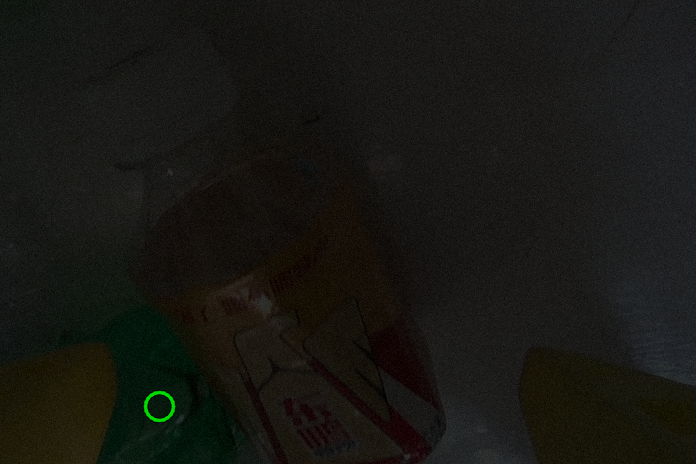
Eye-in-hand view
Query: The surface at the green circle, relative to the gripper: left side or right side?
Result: Going by the photo, left.
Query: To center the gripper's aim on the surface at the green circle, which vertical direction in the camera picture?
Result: Go down.
